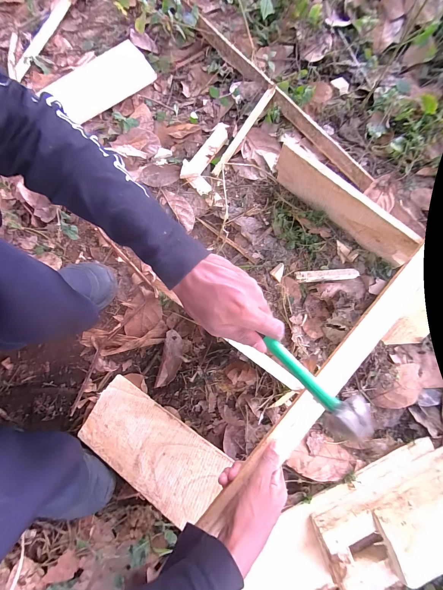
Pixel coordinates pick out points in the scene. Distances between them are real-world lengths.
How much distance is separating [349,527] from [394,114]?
2.623ft

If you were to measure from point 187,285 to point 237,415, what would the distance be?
30.1 cm

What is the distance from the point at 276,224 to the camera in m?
0.522

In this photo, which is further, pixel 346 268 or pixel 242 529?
pixel 346 268

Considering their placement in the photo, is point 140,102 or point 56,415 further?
point 140,102

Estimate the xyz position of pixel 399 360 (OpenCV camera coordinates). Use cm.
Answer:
(33.3, 12.4, 47.1)

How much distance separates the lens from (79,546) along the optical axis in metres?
0.408

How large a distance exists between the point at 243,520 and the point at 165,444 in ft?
0.622

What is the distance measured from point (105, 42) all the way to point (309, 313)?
85.1cm

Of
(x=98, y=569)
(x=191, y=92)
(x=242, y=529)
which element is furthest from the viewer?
(x=191, y=92)

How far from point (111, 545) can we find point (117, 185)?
21.43 inches

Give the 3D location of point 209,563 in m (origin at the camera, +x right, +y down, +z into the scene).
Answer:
(-0.012, 0.268, 0.251)

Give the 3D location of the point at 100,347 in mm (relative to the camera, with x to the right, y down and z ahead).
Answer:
(-237, 104, 491)

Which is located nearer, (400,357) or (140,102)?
(400,357)

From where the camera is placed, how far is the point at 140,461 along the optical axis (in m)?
0.419

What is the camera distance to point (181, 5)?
59.0cm

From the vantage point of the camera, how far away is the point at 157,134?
0.594 m

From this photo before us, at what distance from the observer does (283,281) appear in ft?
1.662

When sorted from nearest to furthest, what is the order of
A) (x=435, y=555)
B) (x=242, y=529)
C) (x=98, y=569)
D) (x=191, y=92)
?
(x=242, y=529), (x=435, y=555), (x=98, y=569), (x=191, y=92)

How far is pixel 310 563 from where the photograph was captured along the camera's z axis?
390 mm

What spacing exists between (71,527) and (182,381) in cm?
29.2

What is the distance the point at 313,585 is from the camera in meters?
0.380

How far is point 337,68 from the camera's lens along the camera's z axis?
62.9cm
